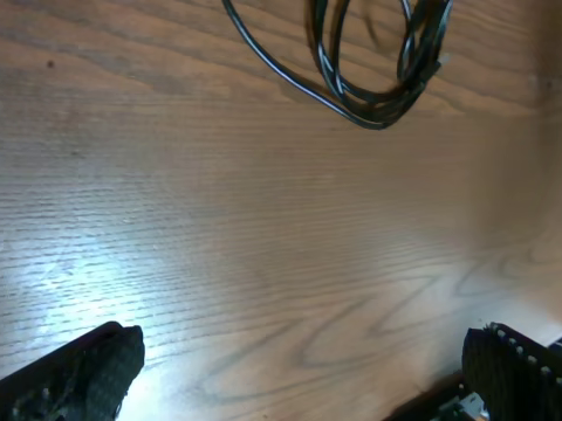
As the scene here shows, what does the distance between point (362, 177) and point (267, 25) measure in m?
0.140

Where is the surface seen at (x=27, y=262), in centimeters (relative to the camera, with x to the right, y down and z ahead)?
(-13.2, 2.7, 20.6)

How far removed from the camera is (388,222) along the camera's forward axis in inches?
13.68

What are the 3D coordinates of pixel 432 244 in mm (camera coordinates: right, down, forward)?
(164, 37, 399)

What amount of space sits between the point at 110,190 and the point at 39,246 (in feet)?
0.149

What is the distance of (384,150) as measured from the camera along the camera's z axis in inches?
12.34

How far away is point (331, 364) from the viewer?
0.376 meters

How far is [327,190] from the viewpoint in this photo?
0.296 meters

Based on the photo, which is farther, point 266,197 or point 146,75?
point 266,197

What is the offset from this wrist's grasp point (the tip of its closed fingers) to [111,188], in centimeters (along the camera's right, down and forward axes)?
(-9.8, -4.6, 12.0)

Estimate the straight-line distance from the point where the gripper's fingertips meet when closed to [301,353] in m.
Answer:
0.269

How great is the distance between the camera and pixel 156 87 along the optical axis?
0.209m

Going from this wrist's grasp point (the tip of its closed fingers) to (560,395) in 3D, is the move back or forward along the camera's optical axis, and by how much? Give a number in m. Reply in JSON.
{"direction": "back", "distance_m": 0.028}

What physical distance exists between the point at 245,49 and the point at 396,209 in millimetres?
200

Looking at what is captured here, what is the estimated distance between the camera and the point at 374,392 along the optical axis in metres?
0.438

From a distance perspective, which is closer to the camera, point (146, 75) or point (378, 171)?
point (146, 75)

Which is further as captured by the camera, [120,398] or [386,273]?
[386,273]

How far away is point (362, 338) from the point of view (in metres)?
0.389

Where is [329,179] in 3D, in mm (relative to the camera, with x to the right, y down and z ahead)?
(38, -24, 293)

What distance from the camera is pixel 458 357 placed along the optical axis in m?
0.530

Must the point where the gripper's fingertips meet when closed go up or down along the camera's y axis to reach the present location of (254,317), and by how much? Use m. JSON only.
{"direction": "down", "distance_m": 0.051}

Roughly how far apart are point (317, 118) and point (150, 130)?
0.373 feet

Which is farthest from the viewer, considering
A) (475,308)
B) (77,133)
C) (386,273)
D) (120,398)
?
(475,308)

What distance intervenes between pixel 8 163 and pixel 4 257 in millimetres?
49

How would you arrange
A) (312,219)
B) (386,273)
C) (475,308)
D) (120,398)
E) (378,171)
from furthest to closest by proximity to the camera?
1. (475,308)
2. (386,273)
3. (378,171)
4. (312,219)
5. (120,398)

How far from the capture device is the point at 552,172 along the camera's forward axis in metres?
0.494

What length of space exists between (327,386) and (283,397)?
5.4 centimetres
